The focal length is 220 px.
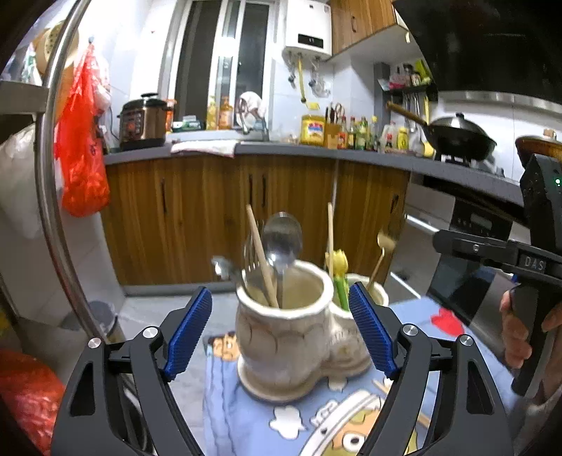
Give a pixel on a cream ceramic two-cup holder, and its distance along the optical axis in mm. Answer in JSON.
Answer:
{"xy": [285, 333], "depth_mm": 155}

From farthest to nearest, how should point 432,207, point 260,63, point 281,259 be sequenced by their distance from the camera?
point 260,63 > point 432,207 > point 281,259

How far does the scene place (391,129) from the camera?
45.79 inches

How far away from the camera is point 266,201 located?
3.322 feet

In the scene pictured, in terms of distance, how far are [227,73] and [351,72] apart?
916 mm

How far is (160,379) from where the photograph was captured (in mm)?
51

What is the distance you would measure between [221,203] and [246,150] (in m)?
0.27

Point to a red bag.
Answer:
[79,158]

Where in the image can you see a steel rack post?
(52, 210)

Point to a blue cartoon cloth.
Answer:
(246, 421)

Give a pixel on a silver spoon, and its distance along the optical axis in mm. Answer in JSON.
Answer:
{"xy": [282, 235], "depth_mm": 200}

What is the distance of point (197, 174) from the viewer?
0.88 meters

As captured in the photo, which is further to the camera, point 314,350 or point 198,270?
point 198,270

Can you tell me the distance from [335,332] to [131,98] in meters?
1.56

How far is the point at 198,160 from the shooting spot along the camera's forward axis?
2.797 ft

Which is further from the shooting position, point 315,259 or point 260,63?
point 260,63

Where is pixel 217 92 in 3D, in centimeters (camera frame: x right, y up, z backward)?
(-47.9, 105.0, -132.9)

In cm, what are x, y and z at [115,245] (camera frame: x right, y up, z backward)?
(-84.5, -6.9, -86.1)

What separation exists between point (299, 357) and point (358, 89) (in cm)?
160.8

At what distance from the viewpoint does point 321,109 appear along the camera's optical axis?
4.411ft

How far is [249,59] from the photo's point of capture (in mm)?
1302

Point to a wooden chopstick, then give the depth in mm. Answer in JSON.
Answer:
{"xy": [261, 255], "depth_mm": 178}

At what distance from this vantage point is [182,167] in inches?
33.16
